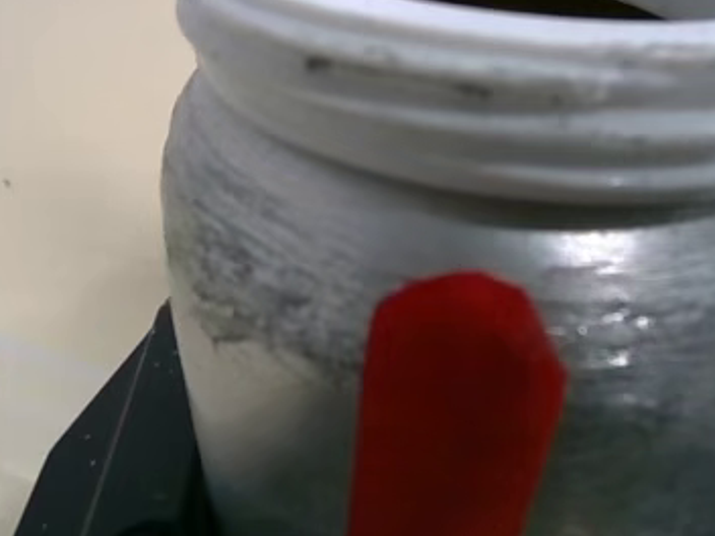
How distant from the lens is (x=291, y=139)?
0.054 m

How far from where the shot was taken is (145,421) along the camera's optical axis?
6.6cm

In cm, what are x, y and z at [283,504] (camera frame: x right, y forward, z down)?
(-0.5, 5.7, 1.7)

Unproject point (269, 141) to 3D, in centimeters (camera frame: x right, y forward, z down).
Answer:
(-0.6, 5.5, -0.9)

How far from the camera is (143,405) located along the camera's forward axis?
0.068 metres

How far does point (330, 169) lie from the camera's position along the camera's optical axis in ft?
0.177

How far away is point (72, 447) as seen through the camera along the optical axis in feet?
0.214

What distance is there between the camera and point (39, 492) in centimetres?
6.2

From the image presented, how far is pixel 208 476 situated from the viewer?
6.2 centimetres

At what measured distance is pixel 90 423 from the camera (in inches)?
2.65

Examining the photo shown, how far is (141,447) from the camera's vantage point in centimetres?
6.4
